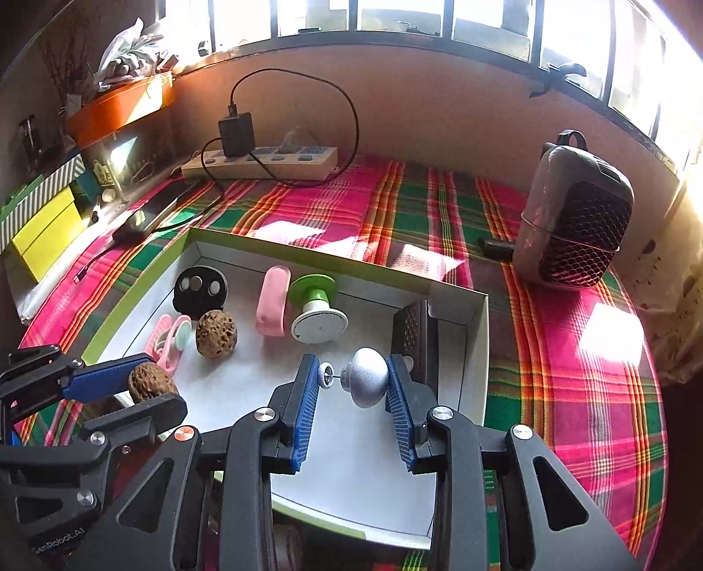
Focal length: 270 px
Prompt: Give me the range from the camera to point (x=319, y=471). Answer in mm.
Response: Roughly 120 millimetres from the viewpoint.

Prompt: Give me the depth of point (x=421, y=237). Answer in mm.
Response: Looks like 254 millimetres.

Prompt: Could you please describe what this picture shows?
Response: A black and blue robotic gripper holds a small silvery knob over a shallow open box of assorted small objects, on a table with a bright plaid cloth beneath a row of windows.

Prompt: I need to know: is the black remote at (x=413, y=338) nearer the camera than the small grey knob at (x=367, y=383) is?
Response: nope

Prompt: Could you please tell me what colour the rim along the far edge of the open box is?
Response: The rim along the far edge is green.

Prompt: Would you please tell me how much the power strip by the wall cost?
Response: Sorry, the photo can't tell me that.

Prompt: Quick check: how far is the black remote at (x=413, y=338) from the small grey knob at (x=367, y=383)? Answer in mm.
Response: Approximately 54 millimetres.

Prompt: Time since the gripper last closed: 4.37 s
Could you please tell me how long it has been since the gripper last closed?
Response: 4.37 s

